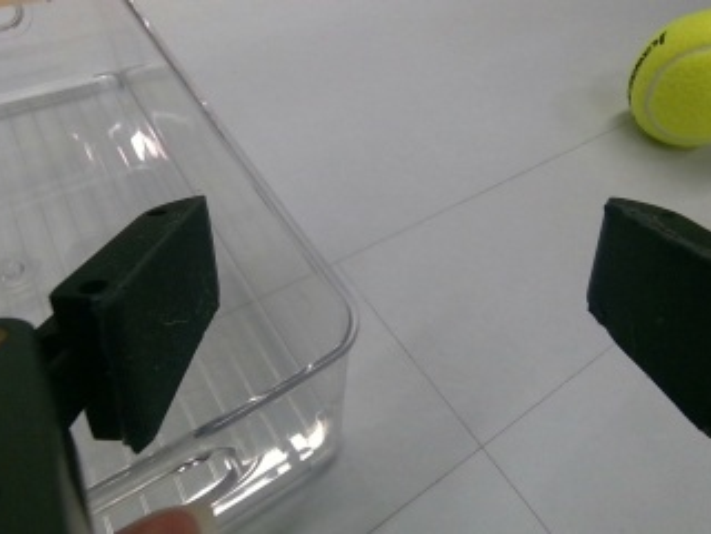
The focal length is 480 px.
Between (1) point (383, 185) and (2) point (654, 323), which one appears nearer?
(2) point (654, 323)

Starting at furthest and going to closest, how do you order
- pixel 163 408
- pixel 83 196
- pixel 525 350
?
1. pixel 83 196
2. pixel 525 350
3. pixel 163 408

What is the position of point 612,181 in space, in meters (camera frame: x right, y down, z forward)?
(0.132, -0.044, 0.242)

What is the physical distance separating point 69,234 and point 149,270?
0.148m

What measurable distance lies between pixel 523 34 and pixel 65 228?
1.025ft

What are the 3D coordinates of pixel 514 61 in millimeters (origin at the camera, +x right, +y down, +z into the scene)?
(105, -135, 311)

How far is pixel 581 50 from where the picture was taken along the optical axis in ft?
1.075

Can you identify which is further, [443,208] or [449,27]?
[449,27]

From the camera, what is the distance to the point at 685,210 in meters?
0.232

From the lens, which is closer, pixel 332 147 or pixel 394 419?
pixel 394 419

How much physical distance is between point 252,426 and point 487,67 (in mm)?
261

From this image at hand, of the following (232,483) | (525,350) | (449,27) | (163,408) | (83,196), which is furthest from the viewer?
(449,27)

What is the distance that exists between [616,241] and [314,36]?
278 mm

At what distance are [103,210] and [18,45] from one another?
0.165 meters

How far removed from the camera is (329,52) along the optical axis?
303mm

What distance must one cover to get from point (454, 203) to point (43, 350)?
0.605ft

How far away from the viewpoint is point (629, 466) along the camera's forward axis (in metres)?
0.153

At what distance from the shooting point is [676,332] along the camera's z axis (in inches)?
3.07

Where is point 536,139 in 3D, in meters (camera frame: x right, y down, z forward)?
(0.100, -0.070, 0.260)

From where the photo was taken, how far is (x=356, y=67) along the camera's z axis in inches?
11.52

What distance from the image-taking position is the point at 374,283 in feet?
0.630

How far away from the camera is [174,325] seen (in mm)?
85

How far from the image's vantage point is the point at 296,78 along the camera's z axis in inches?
11.08
